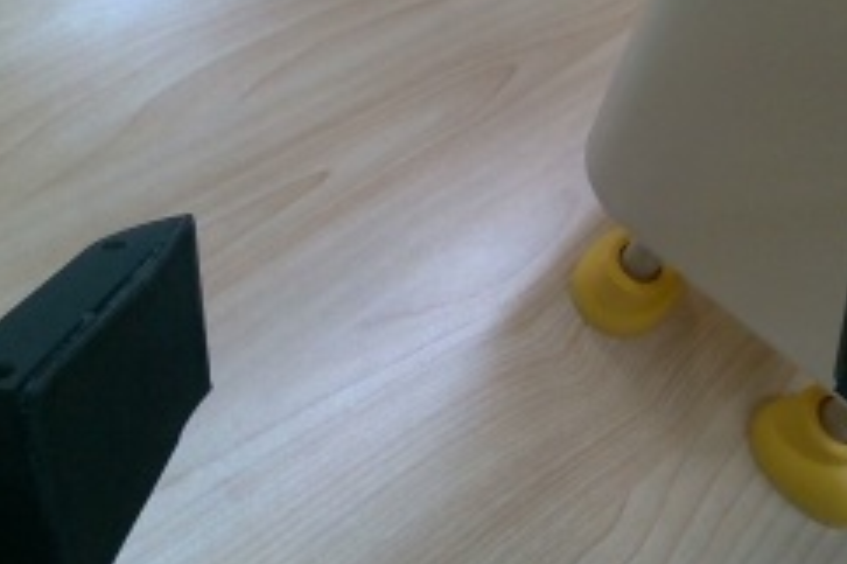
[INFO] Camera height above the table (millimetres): 240
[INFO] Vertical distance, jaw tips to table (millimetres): 142
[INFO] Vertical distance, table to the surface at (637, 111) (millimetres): 105
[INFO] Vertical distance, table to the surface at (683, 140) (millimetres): 110
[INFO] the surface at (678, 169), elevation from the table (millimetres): 101
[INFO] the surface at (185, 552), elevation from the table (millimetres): 0
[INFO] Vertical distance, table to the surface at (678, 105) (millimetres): 116
